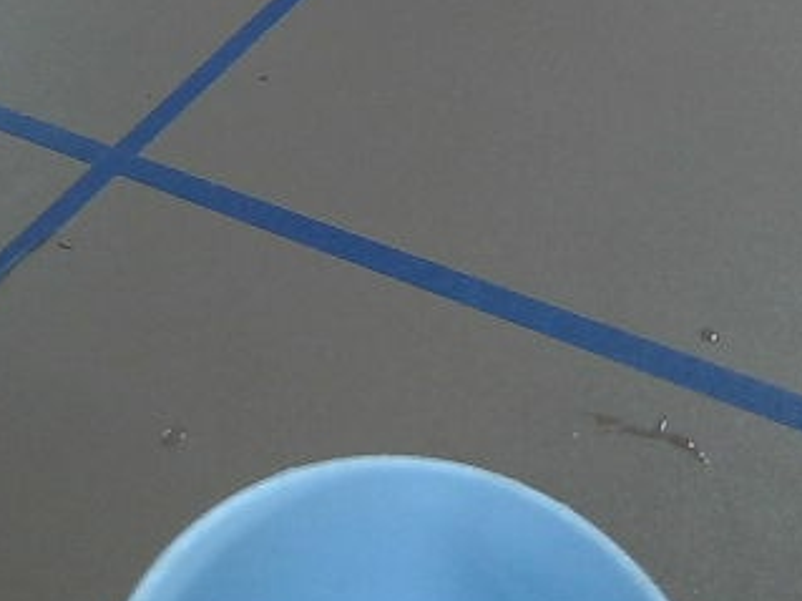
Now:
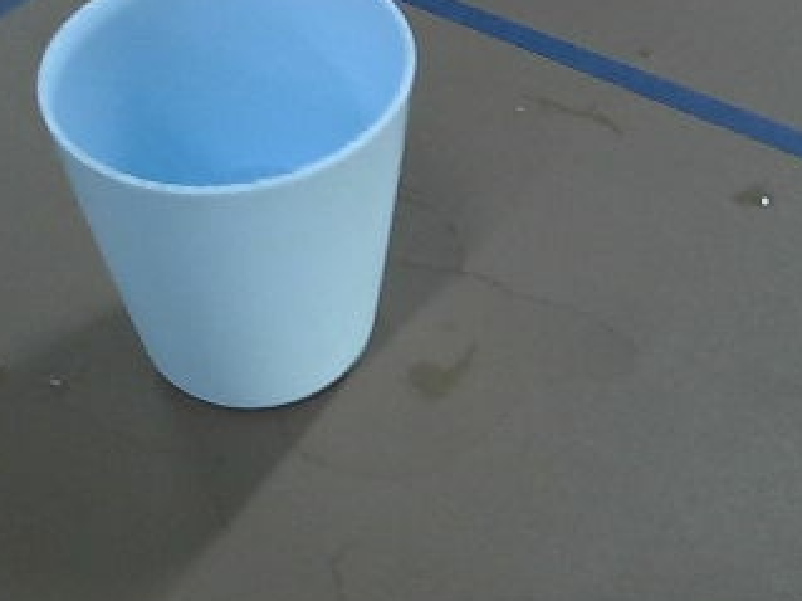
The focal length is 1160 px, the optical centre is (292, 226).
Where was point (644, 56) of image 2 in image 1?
[709, 339]
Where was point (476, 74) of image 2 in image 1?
[513, 384]
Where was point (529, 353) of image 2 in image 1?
out of view
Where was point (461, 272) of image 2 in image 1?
out of view
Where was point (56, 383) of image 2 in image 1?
out of view
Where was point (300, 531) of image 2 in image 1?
out of view
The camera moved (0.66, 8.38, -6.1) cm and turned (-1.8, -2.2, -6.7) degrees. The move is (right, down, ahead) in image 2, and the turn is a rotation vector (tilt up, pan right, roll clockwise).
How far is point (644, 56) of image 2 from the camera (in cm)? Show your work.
Match in image 1: (709, 339)
Lens distortion: small
Without the rotation = (709, 339) rotated by (1.8, 2.2, 6.7) degrees = (744, 355)
Parallax in y = 355 - 56 = 299 px
Pixels from centre = 355 - 226 = 129 px
Depth = (focal length * move down - pixels from centre * move ahead) / parallax = (1160 * 8.38 - 129 * (-6.1)) / 299 = (9720.8 - (-786.9)) / 299 = 10507.7 / 299 = 35.1 cm
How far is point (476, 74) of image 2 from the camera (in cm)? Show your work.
Match in image 1: (513, 384)
Lens distortion: small
Without the rotation = (513, 384) rotated by (1.8, 2.2, 6.7) degrees = (540, 376)
Parallax in y = 376 - 74 = 302 px
Pixels from centre = 376 - 226 = 150 px
Depth = (focal length * move down - pixels from centre * move ahead) / parallax = (1160 * 8.38 - 150 * (-6.1)) / 302 = (9720.8 - (-915)) / 302 = 10635.8 / 302 = 35.2 cm
